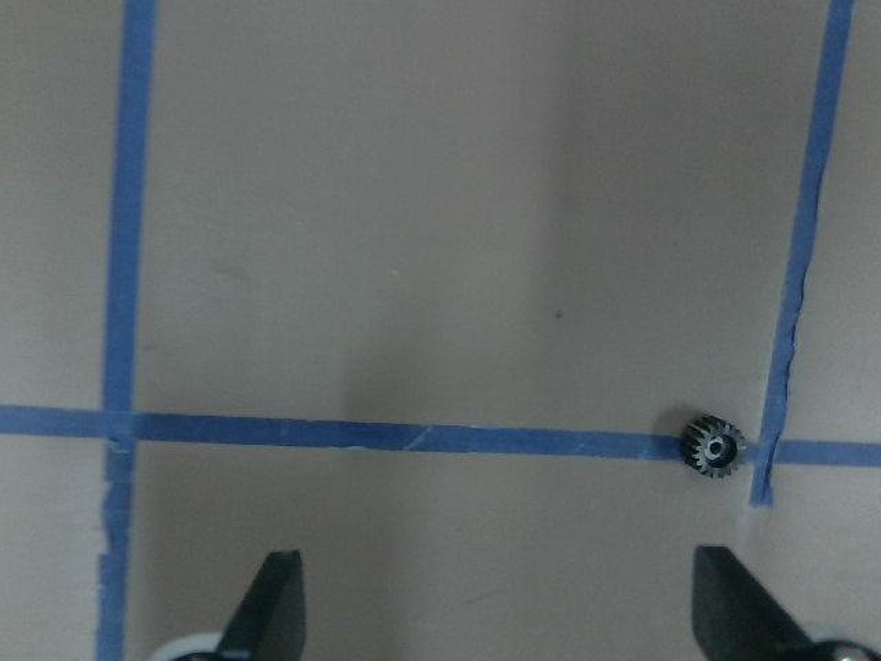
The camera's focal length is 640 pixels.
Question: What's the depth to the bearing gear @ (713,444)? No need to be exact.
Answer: 22 centimeters.

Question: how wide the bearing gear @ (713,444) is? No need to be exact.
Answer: 2 centimeters.

